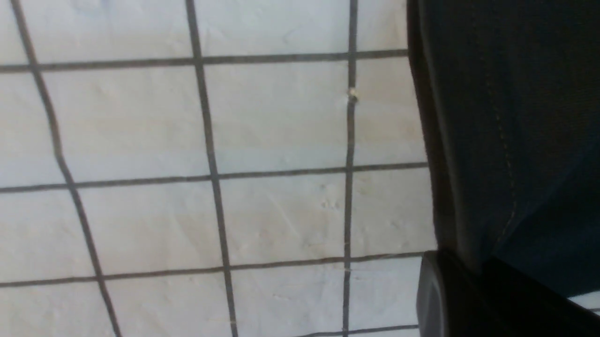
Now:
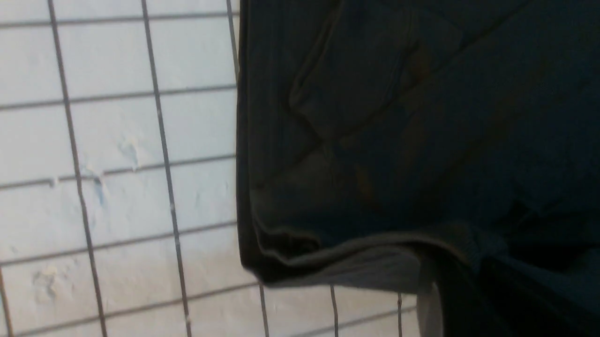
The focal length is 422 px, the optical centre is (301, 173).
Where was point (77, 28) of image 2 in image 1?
out of view
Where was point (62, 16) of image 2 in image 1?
out of view
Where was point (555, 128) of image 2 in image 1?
out of view
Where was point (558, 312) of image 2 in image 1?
on the gripper
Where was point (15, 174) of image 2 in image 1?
out of view
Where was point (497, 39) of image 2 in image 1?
out of view
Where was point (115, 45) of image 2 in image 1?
out of view
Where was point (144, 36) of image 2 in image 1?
out of view
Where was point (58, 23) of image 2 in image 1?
out of view
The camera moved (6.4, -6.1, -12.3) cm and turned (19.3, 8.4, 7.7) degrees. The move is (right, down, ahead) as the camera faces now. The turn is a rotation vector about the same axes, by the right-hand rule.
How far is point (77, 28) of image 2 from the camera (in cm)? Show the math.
In image 1: out of view, so can't triangulate
Depth by eye ≈ 23.0 cm
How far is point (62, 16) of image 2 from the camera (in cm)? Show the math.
In image 1: out of view, so can't triangulate
Depth by eye ≈ 22.7 cm
